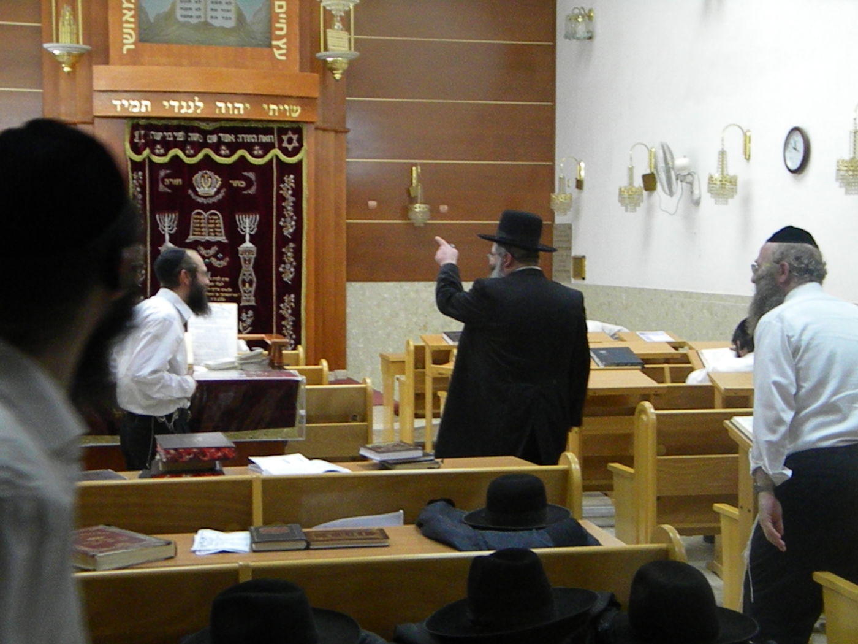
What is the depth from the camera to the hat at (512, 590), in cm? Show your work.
Opposite edges: (427, 618), (591, 617)
Physical size across the view: about 31.9 cm
Size in pixels = sqrt((591 - 427)^2 + (618 - 617)^2) = 164 px
Focal length: about 1390 px
Distance from the camera = focal length * physical size / size in pixels = 1390 * 31.9 / 164 = 270.4 cm
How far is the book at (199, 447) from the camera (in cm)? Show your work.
Opposite edges: (156, 448), (235, 446)
Physical size across the view: about 28.4 cm
Size in pixels = sqrt((235 - 156)^2 + (448 - 446)^2) = 79 px
Distance from the camera = focal length * physical size / size in pixels = 1390 * 28.4 / 79 = 499.7 cm
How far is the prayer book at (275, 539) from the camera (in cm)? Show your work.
Opposite edges: (250, 540), (306, 536)
Physical size across the view: about 16.9 cm
Size in pixels = sqrt((306 - 250)^2 + (540 - 536)^2) = 56 px
Distance from the camera = focal length * physical size / size in pixels = 1390 * 16.9 / 56 = 419.5 cm
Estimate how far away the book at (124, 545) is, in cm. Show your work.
Opposite edges: (73, 548), (175, 548)
Physical size across the view: about 27.2 cm
Size in pixels = 175 - 73 = 102 px
Distance from the camera = focal length * physical size / size in pixels = 1390 * 27.2 / 102 = 370.7 cm
